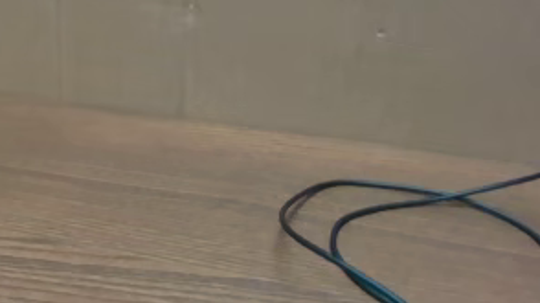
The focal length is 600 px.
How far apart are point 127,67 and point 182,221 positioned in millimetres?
241

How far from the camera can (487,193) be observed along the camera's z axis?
548 mm

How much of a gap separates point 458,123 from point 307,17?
18.0cm

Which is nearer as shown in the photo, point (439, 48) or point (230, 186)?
point (230, 186)

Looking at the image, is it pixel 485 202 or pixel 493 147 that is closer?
pixel 485 202

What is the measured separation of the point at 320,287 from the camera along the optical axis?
408mm

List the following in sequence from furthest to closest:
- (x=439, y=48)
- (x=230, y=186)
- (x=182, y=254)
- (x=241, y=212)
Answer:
1. (x=439, y=48)
2. (x=230, y=186)
3. (x=241, y=212)
4. (x=182, y=254)

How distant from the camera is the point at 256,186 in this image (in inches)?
20.67

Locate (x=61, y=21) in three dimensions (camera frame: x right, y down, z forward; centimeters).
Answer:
(-22.9, -14.3, 62.6)

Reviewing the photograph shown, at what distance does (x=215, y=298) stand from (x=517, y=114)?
0.366 m

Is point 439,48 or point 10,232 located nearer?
point 10,232

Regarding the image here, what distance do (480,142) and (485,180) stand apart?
0.192 ft

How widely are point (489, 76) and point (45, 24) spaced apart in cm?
45.8

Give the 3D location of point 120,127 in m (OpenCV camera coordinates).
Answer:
(-0.157, -0.025, 0.610)

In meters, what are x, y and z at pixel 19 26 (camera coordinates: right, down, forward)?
(-0.281, -0.141, 0.635)

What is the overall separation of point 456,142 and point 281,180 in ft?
0.637

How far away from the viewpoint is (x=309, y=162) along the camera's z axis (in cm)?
57.5

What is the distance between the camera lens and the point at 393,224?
19.27 inches

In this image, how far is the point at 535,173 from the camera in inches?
23.58

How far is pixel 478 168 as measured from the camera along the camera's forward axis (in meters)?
0.593

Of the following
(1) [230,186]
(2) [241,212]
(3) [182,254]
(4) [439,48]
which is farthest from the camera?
(4) [439,48]

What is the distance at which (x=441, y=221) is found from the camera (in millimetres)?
499

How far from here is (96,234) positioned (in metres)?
0.438
